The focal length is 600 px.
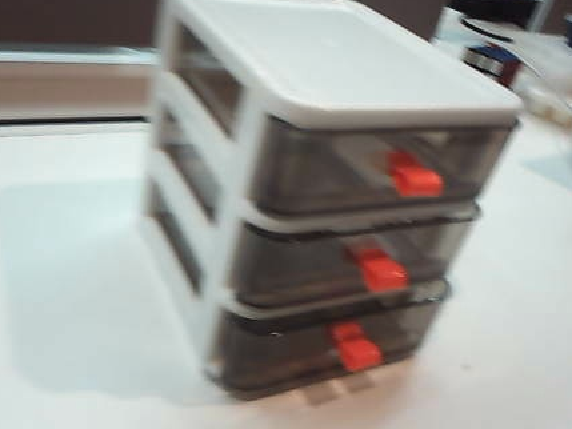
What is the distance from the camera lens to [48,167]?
45.4cm

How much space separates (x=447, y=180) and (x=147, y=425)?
18.2cm

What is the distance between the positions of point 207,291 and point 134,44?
0.418 metres

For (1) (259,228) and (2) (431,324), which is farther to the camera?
(2) (431,324)

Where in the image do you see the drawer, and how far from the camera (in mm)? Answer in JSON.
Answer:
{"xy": [328, 184], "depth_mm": 255}

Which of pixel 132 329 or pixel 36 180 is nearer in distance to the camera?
pixel 132 329

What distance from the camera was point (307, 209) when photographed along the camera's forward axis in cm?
25.8

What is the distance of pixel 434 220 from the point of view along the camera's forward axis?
0.996 ft

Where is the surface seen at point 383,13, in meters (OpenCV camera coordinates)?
(0.123, -0.253, 0.768)

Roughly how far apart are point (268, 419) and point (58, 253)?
0.169 metres

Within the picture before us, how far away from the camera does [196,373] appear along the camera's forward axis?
31.3 centimetres

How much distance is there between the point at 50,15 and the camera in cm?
57.9

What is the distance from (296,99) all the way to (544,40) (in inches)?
27.11

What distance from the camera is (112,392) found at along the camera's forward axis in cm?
29.2

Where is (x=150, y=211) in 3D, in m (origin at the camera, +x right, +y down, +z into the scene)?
(-0.088, -0.002, 0.392)

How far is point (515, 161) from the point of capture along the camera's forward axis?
65.2 cm

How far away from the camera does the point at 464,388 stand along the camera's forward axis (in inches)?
13.54

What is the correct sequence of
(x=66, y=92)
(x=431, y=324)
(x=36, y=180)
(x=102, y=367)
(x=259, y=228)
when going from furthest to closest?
(x=66, y=92), (x=36, y=180), (x=431, y=324), (x=102, y=367), (x=259, y=228)
